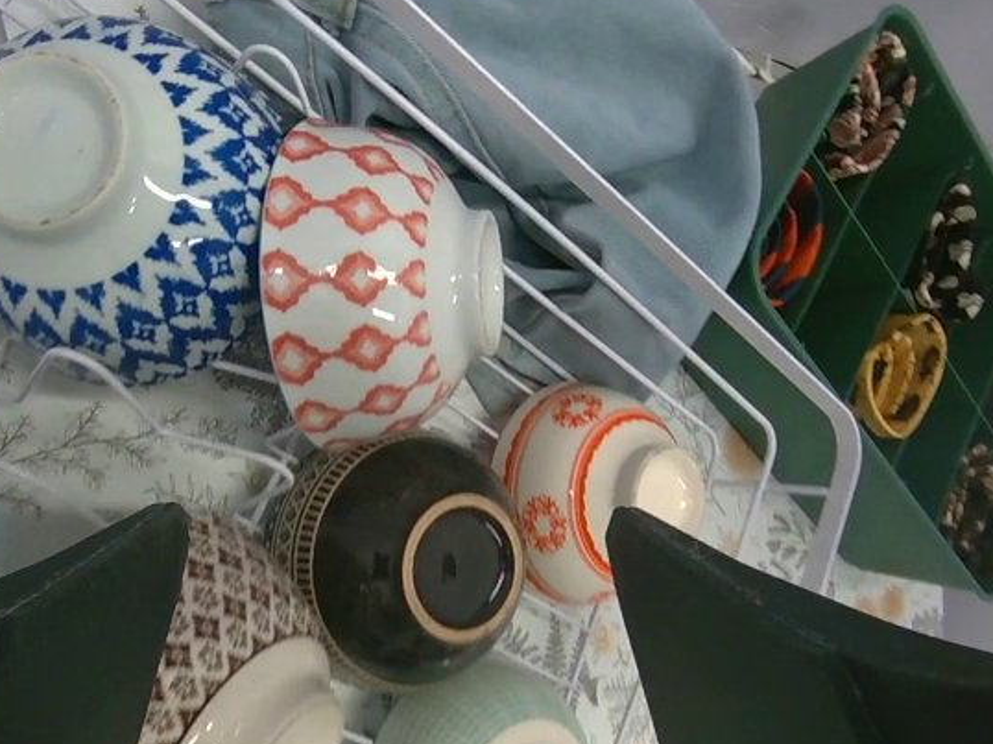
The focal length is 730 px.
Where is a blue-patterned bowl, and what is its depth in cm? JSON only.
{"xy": [107, 154], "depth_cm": 18.6}
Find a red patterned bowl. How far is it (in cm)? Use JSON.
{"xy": [382, 272], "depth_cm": 21.1}
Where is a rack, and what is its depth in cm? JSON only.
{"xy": [0, 375], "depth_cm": 26.8}
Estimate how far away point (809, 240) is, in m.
0.404
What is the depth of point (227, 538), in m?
0.219
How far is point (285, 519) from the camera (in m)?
0.273
